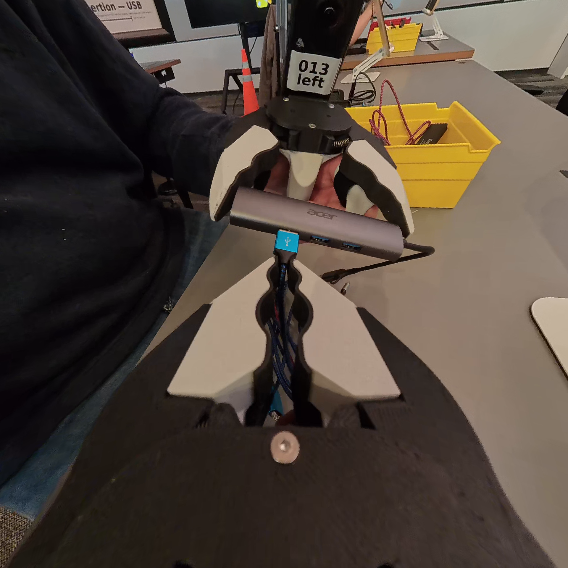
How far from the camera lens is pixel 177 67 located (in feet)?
13.02

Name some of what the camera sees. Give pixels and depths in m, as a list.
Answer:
- yellow bin (436, 153): 0.330 m
- grey table (461, 307): 0.269 m

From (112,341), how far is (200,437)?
12.02 inches

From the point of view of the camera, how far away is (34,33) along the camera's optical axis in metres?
0.23

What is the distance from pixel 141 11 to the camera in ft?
1.77

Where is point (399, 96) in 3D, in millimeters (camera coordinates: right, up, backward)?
(443, 716, -911)

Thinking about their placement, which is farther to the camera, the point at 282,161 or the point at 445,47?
the point at 445,47

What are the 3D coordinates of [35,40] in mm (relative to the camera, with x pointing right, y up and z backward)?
(-231, 226, -222)

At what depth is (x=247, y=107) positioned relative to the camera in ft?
10.40

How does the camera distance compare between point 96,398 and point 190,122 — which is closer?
point 96,398

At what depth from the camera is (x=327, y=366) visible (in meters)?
0.07

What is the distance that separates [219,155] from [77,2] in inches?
7.98

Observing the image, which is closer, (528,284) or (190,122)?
(528,284)

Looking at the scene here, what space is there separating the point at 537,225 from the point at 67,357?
630 mm

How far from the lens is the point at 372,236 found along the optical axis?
0.513 ft

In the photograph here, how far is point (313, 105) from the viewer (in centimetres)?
20.4

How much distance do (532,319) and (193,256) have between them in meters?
0.44

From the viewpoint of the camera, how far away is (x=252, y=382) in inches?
2.68
